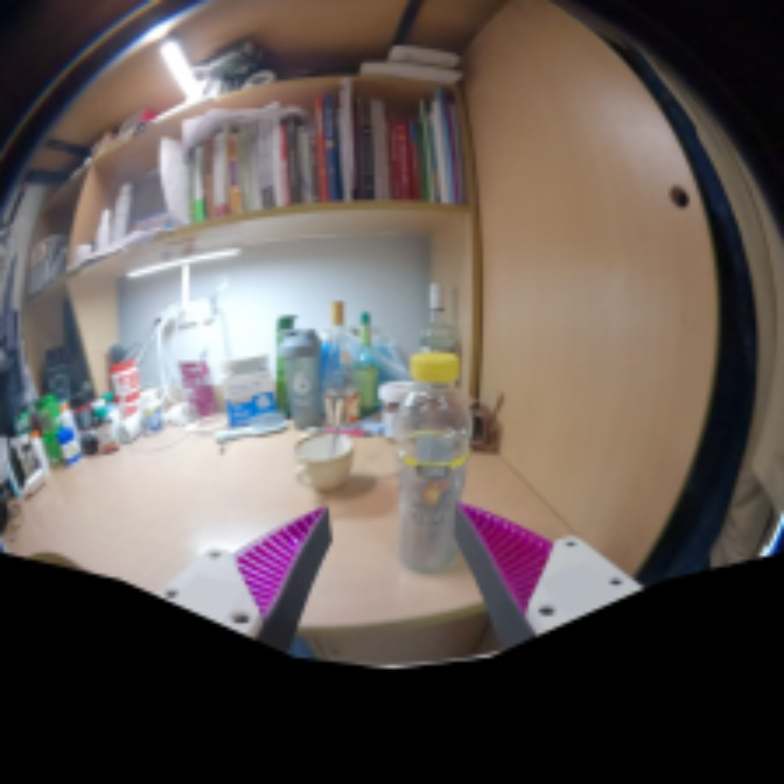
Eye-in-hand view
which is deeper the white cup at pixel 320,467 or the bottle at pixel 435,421 The white cup.
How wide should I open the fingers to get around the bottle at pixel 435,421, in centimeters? Approximately 5.5 centimeters.
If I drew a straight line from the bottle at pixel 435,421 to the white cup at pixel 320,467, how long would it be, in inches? Approximately 9.2 inches.
